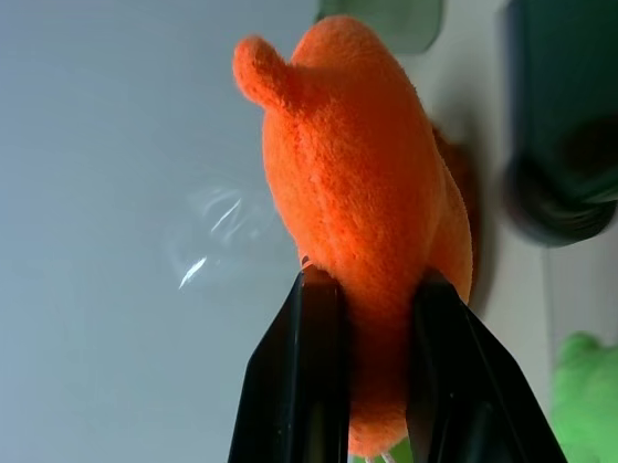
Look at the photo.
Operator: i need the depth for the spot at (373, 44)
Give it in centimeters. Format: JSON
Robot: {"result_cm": 8.8}
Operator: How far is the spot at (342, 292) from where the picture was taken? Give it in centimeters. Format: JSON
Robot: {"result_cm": 7.8}
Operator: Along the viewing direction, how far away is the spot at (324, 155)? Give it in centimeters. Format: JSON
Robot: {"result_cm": 7.6}
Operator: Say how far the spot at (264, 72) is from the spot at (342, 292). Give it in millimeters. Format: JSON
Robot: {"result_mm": 40}
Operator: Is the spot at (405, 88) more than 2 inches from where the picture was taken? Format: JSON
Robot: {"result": true}
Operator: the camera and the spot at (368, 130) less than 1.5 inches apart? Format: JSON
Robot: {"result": false}
